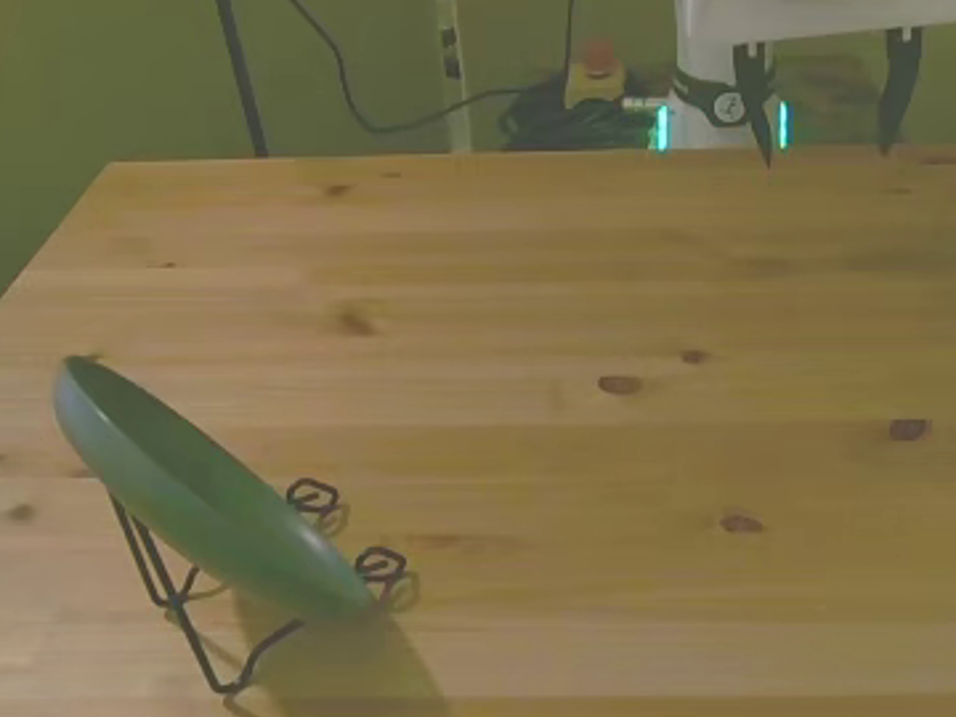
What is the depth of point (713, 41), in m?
0.712
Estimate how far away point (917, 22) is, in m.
0.704
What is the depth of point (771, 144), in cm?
75.5
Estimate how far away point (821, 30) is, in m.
0.707
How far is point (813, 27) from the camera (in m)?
0.706
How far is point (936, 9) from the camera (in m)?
0.698
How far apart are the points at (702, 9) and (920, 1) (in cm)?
14.7
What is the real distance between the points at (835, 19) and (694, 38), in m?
0.096
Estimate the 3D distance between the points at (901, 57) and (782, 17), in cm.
9.3
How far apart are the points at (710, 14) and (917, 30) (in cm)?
14.5
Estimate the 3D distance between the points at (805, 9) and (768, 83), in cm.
5.9
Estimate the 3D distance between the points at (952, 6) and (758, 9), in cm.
13.0
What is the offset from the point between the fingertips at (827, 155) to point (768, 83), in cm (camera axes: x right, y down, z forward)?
-5.1, -4.8, -3.6
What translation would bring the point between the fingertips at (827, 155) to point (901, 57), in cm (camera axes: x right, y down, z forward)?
4.0, -6.5, -4.8
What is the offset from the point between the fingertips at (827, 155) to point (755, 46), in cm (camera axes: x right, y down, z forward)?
-6.2, -7.3, -4.9
